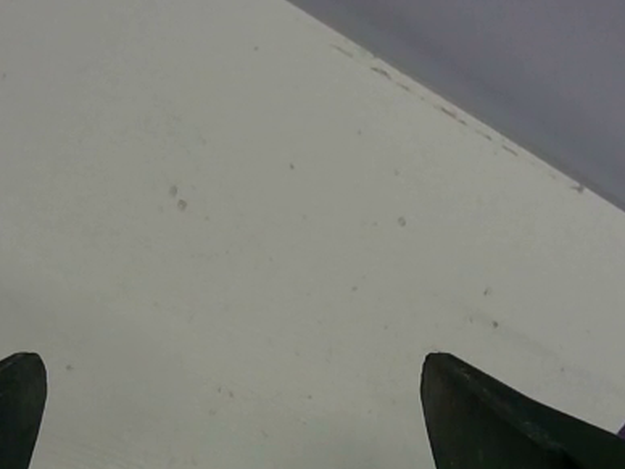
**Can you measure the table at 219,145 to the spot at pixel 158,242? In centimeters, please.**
9.7 cm.

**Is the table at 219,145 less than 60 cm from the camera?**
Yes.

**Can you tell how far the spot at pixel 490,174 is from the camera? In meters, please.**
0.593 m.

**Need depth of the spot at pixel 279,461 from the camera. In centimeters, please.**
36.0 cm.

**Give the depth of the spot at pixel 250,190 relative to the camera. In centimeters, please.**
44.8 cm.

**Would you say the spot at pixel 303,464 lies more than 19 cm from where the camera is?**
Yes.

